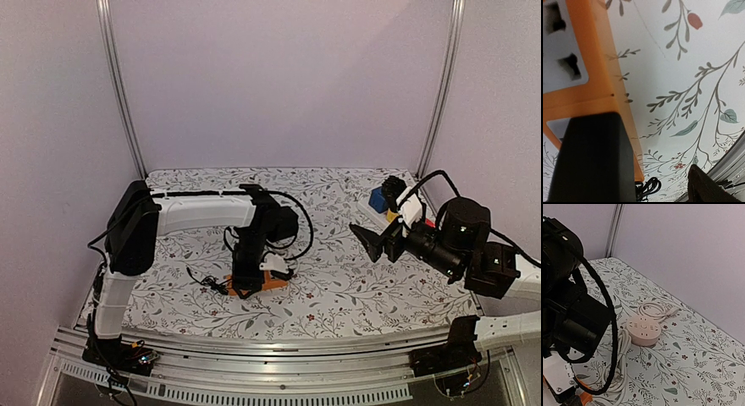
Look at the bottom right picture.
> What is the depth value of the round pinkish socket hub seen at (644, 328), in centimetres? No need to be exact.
55 cm
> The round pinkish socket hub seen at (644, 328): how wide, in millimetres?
93 mm
